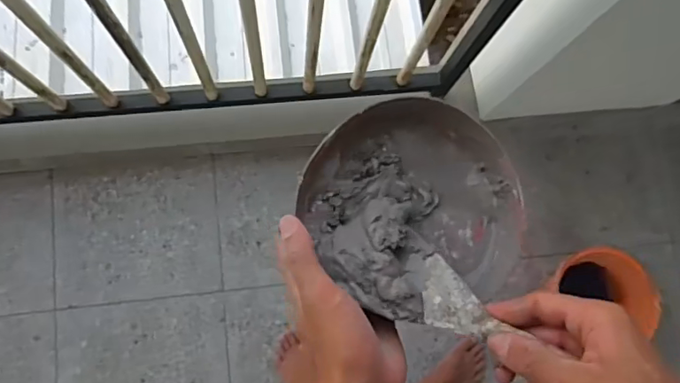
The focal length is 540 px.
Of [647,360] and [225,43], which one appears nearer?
[647,360]

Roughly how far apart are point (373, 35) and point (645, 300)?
2.913ft

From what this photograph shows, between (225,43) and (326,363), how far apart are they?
1.439 metres

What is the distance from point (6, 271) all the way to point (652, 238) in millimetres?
1705

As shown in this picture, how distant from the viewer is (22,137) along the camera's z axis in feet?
4.579

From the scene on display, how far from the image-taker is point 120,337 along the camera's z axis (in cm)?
132.4

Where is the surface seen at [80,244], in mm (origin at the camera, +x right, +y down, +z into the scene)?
(-646, 131, 1349)

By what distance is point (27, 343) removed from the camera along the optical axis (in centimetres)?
131.0

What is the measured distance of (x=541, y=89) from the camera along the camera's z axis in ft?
5.528

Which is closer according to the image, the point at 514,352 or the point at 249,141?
the point at 514,352

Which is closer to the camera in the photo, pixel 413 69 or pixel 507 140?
pixel 413 69

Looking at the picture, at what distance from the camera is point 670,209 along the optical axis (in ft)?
5.081

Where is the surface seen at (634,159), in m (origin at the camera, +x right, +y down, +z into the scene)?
(0.822, -0.090, 1.516)

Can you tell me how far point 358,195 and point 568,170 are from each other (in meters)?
1.257

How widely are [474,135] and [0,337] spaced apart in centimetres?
133.2

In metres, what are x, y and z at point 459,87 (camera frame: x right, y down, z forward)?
(0.307, -0.266, 1.387)

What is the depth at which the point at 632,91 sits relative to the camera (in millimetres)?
1551

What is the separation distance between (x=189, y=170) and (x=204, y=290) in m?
0.307

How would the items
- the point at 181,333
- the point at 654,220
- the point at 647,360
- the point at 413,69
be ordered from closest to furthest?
1. the point at 647,360
2. the point at 413,69
3. the point at 181,333
4. the point at 654,220

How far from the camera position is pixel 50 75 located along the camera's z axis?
1539mm

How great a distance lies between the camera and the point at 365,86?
3.999 feet

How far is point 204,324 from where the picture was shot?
1334mm

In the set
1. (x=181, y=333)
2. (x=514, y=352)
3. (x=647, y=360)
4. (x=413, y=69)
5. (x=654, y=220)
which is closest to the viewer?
(x=647, y=360)
